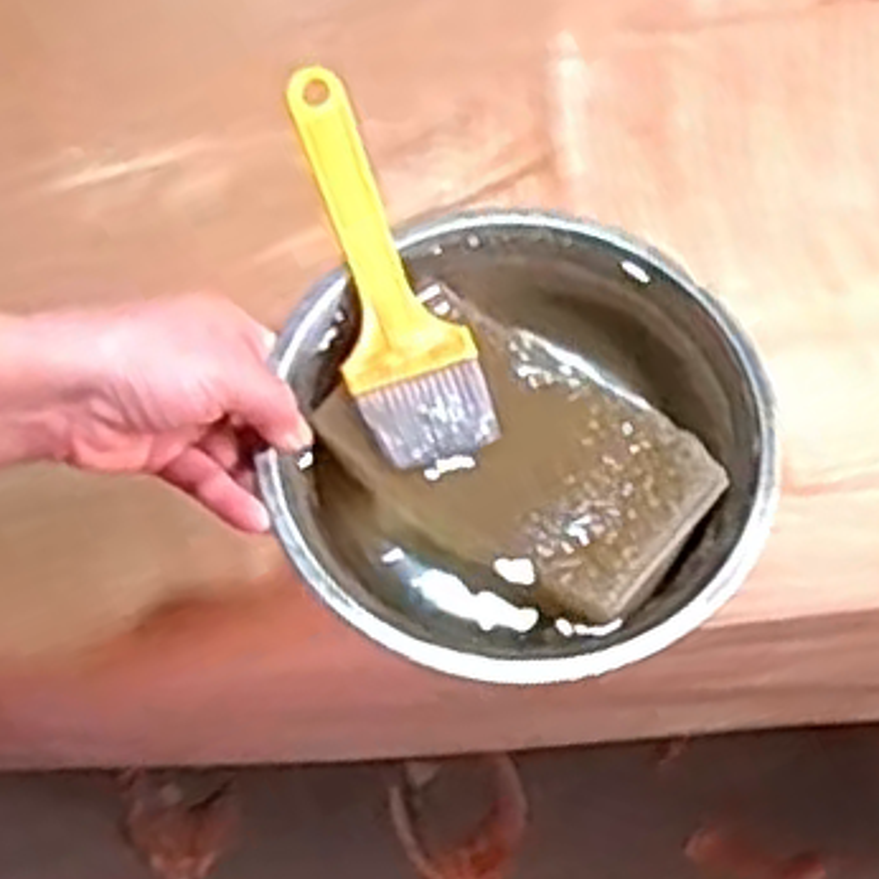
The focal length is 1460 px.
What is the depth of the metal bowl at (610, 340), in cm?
55.4
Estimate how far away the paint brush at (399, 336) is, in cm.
55.8
